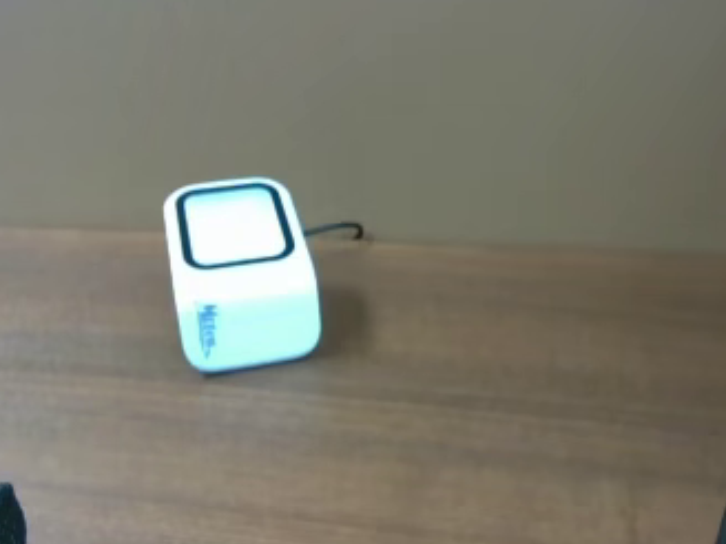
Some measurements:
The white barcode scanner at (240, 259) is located 377 millimetres from the end effector's fingertips.
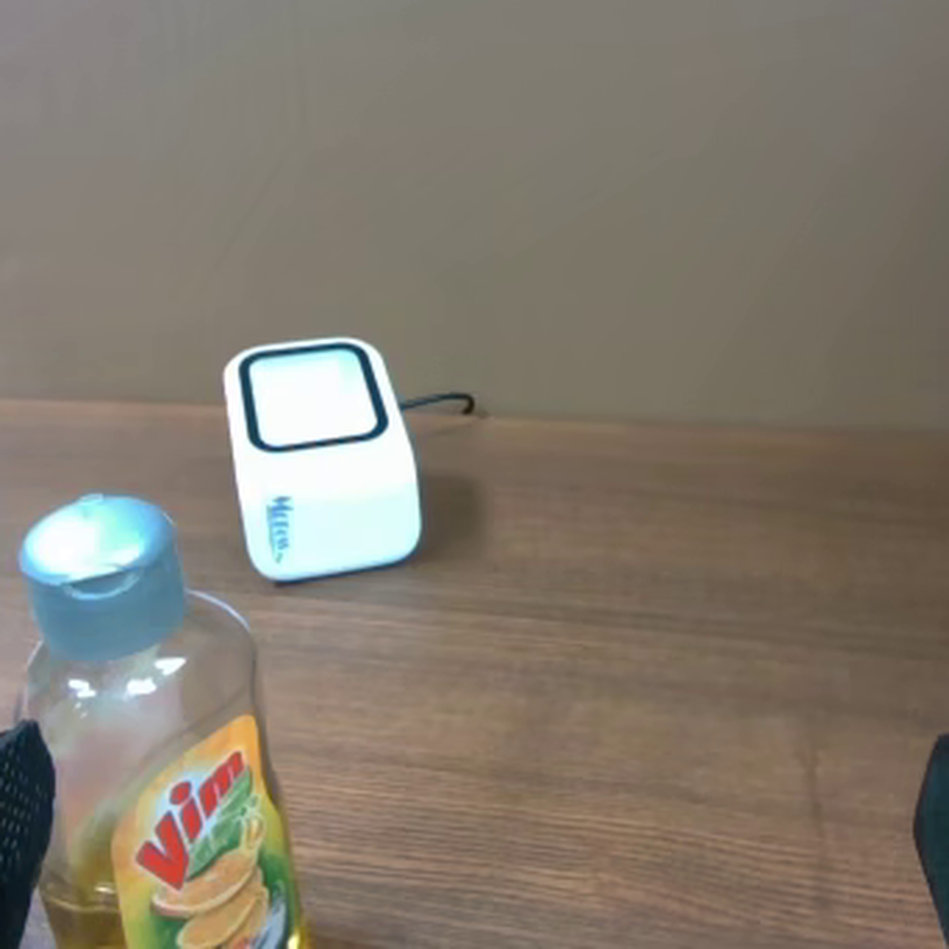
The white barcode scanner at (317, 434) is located 381 millimetres from the end effector's fingertips.
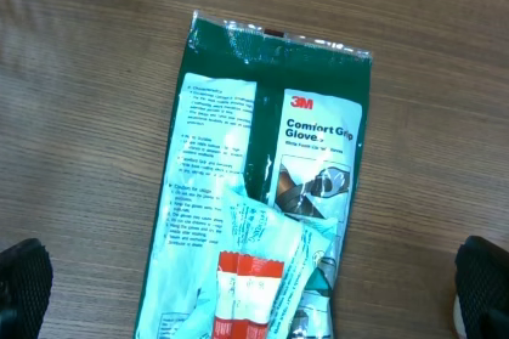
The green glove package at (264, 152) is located 172 millimetres from the end effector's fingertips.
